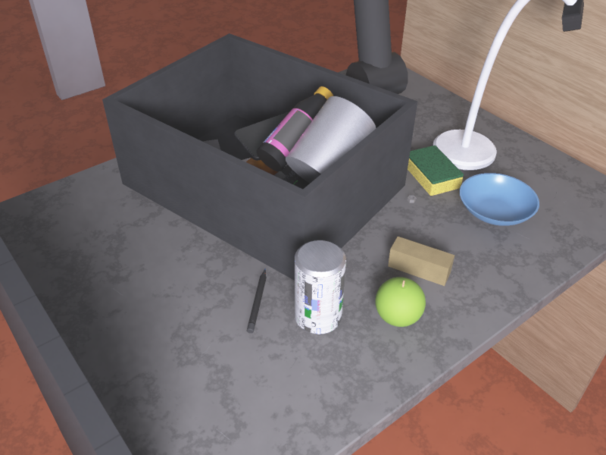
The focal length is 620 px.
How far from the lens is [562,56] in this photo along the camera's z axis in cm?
117.4

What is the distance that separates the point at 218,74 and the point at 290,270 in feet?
1.482

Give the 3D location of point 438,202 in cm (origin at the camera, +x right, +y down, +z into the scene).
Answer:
(23.4, -4.4, 106.2)

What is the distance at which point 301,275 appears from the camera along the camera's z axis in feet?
2.566

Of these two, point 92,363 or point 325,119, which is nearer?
point 92,363

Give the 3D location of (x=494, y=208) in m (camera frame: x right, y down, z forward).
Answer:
(0.323, -0.031, 1.043)

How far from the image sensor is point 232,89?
3.987ft

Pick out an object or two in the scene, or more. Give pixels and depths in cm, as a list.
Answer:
- sponge (434, 171): 107.5 cm
- block (420, 261): 90.9 cm
- pen (257, 302): 87.8 cm
- bottle (291, 130): 94.1 cm

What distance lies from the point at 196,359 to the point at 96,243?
0.288 m

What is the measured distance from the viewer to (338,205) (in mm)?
897

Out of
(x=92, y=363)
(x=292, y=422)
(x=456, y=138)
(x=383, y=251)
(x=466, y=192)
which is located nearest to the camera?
(x=292, y=422)

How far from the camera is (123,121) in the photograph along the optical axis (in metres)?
0.976

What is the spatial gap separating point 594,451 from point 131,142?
1285 millimetres

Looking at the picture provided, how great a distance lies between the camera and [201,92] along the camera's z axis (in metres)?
1.143

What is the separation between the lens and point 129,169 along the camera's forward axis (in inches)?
41.21

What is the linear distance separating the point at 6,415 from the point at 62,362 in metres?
1.231

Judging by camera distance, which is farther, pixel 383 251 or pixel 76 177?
pixel 76 177

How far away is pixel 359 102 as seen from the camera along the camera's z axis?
1040mm
